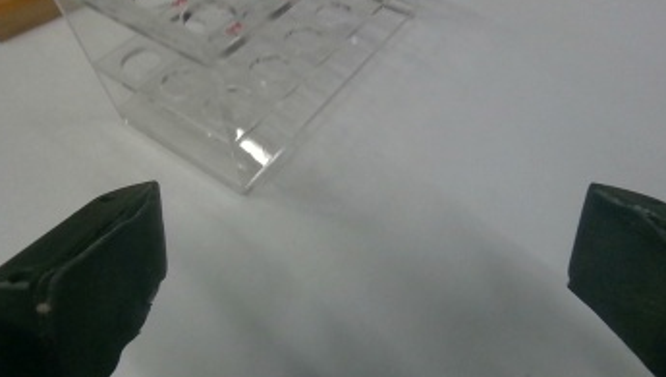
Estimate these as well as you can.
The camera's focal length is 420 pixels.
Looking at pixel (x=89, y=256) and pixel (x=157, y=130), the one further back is pixel (x=157, y=130).
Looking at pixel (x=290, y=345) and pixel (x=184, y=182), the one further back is pixel (x=184, y=182).
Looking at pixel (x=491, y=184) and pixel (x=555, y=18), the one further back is pixel (x=555, y=18).
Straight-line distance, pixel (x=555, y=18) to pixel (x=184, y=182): 22.9 cm.
